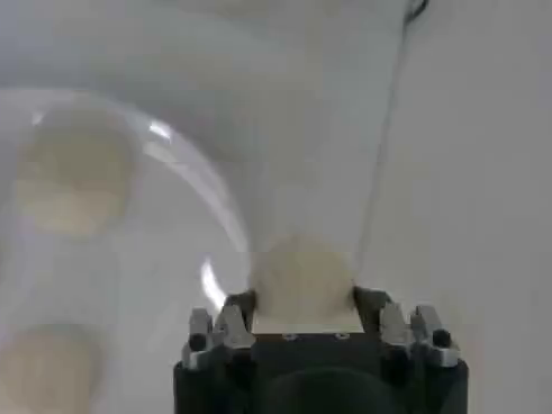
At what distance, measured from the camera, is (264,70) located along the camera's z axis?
36.9 cm

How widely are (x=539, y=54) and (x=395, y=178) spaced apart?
300 millimetres

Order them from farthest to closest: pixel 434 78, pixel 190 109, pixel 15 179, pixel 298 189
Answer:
pixel 434 78, pixel 298 189, pixel 190 109, pixel 15 179

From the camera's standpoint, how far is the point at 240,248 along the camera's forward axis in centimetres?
35.1

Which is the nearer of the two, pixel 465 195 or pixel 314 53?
pixel 314 53

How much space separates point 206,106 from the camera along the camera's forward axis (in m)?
0.346

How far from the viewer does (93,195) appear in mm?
305

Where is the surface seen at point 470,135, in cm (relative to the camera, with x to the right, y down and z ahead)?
(26.6, -9.7, 49.0)

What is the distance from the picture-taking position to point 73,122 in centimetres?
29.1

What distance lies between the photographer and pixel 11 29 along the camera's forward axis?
0.285 meters

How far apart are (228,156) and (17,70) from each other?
17.7 cm

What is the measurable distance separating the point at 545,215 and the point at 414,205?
9.66 inches

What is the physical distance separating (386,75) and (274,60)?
143 mm

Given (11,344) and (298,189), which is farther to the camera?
(298,189)

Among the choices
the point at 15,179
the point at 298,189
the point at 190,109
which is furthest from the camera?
the point at 298,189

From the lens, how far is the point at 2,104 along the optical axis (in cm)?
27.6

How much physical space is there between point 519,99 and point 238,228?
1.465 ft

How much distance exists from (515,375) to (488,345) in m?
0.075

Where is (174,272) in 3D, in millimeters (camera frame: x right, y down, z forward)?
(-91, 60, 335)

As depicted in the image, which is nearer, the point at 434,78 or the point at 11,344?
the point at 11,344

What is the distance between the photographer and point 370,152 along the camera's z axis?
423 mm

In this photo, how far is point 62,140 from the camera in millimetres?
291

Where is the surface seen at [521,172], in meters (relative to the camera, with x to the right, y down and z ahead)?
(0.354, -0.050, 0.513)
